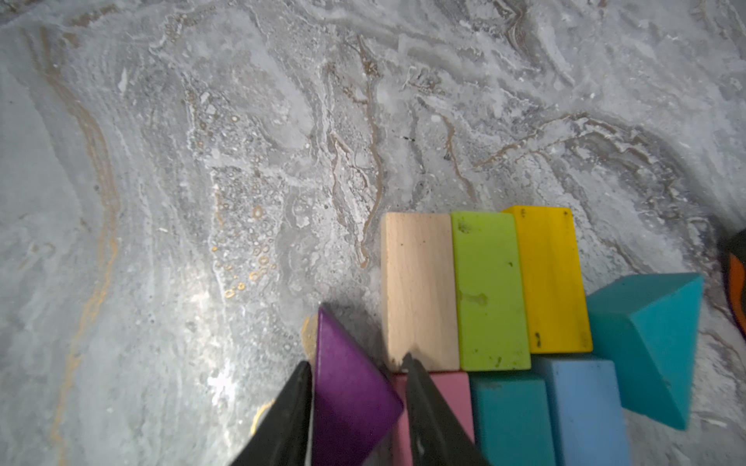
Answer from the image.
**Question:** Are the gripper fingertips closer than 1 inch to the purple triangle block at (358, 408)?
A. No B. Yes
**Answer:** B.

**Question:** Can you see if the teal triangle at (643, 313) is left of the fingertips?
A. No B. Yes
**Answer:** A.

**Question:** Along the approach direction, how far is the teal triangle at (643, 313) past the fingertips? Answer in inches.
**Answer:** 0.4 inches.

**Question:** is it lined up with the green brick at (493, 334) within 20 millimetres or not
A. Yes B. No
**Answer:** B.

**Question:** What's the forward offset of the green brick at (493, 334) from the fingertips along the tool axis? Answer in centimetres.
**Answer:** 1.5 centimetres.

